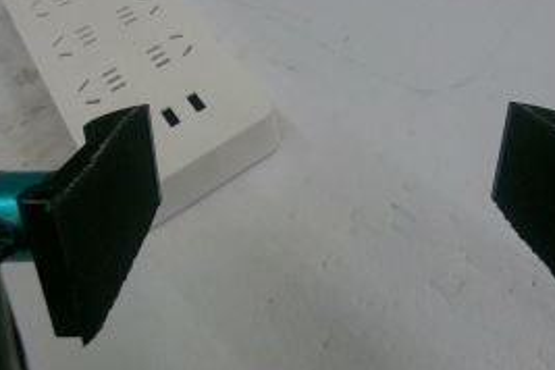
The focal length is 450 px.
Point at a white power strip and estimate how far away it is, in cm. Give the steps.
Pixel: (123, 48)
Edge pixels: (65, 120), (190, 13)
Size in the image = sqrt((190 - 65)**2 + (120 - 13)**2) = 165 px
Actual size ~ 8.8 cm
Depth = focal length * actual size / size in the image = 450 * 8.8 / 165 = 24.0 cm
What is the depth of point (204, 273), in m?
0.200
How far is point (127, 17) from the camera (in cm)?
25.4
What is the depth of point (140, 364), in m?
0.181
